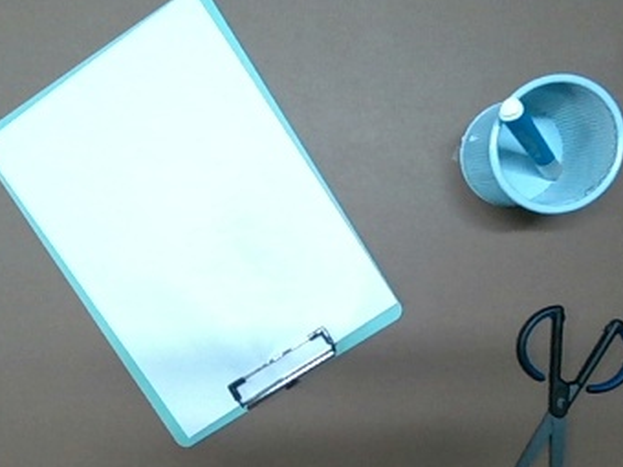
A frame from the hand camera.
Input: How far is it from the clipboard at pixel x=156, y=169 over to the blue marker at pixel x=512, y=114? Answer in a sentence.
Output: The distance of the clipboard at pixel x=156, y=169 from the blue marker at pixel x=512, y=114 is about 27.8 cm.
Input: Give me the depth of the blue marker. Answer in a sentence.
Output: The estimated depth of the blue marker from the camera is 44.7 cm.
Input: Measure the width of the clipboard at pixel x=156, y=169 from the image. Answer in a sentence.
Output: The estimated width of the clipboard at pixel x=156, y=169 is 22.3 cm.
